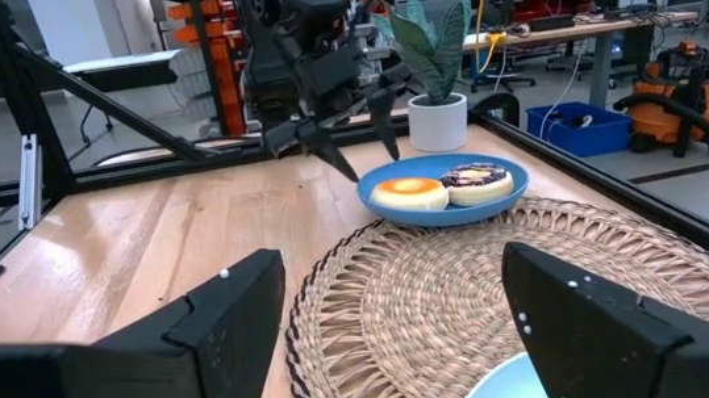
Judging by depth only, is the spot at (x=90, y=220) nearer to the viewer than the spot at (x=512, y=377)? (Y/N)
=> N.
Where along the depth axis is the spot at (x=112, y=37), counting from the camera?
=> 4501 millimeters.
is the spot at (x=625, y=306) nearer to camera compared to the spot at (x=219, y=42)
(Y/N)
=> Y.
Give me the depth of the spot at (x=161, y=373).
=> 50 millimeters.
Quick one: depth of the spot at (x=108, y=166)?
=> 752 millimeters.
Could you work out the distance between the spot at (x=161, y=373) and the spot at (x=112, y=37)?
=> 5437 millimeters.
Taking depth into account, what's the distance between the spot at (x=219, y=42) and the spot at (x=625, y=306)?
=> 2675 millimeters.
